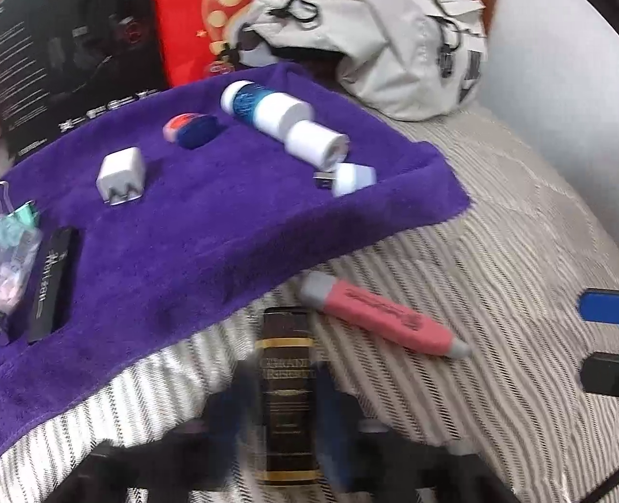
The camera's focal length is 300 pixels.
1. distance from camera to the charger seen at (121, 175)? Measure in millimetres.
158 millimetres
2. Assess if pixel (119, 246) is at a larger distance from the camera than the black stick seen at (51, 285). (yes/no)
yes
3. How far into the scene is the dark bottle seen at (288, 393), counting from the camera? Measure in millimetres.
107 millimetres
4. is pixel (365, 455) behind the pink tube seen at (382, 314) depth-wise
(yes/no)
no
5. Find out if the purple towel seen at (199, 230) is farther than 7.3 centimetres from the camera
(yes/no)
yes
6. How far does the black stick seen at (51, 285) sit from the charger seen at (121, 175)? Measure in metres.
0.081 metres
